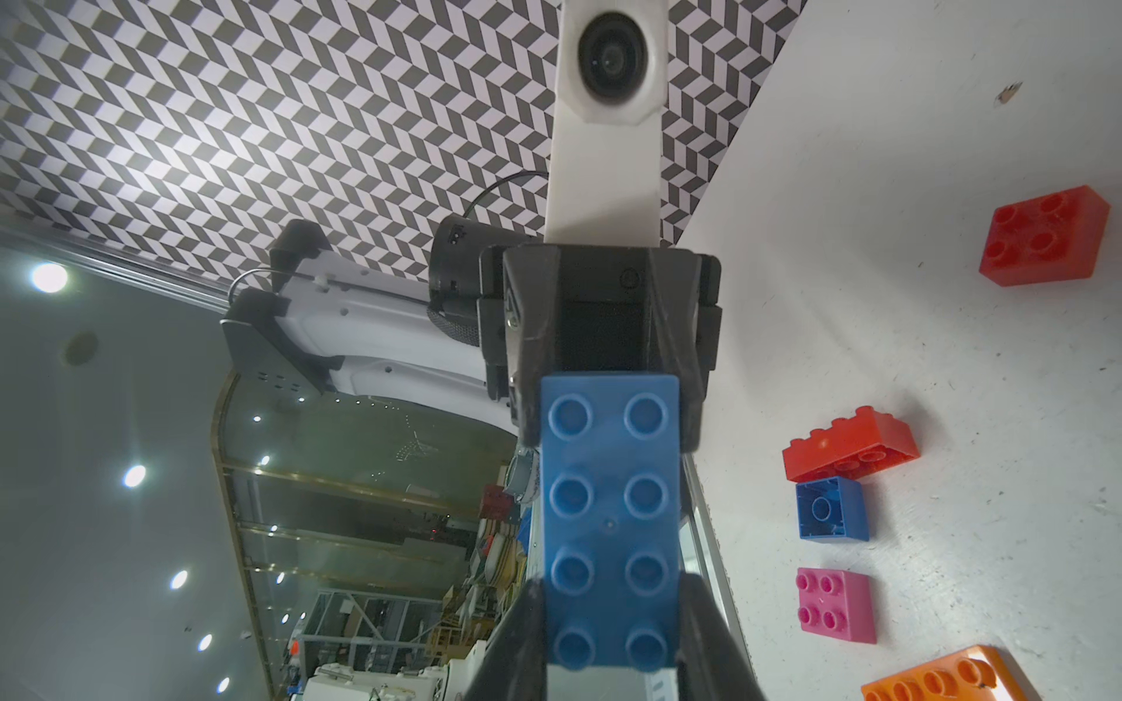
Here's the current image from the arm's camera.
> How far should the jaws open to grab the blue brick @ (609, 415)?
It measures about 30 mm.
